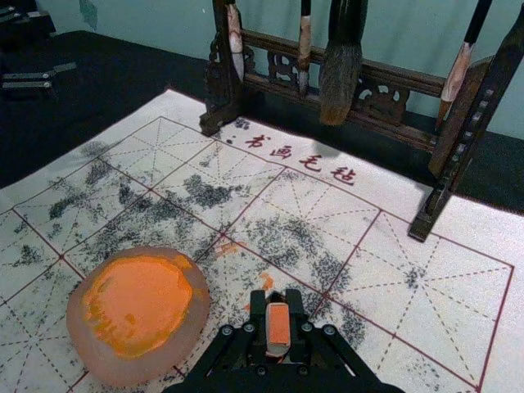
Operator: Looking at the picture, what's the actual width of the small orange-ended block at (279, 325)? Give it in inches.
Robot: around 0.4 inches
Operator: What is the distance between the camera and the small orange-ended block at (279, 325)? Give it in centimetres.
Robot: around 13.8 centimetres
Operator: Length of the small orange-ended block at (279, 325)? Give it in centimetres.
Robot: around 2.3 centimetres
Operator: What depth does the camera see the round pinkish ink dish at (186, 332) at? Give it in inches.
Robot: around 8.1 inches
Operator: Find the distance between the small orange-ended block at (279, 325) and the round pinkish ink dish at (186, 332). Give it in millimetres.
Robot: around 94 millimetres
